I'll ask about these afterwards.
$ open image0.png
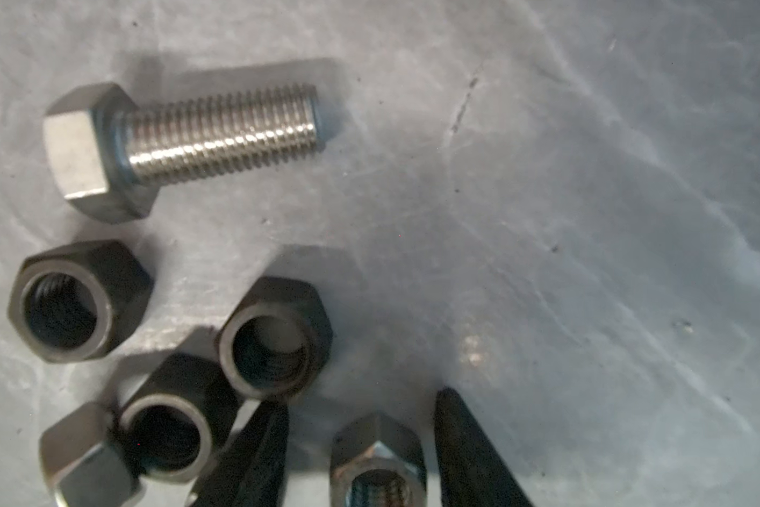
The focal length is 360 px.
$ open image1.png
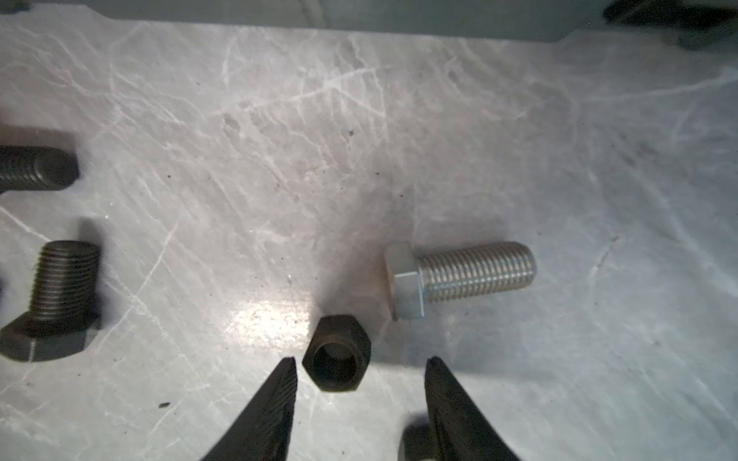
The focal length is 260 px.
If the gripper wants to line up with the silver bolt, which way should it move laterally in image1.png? right
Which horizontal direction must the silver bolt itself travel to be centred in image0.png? right
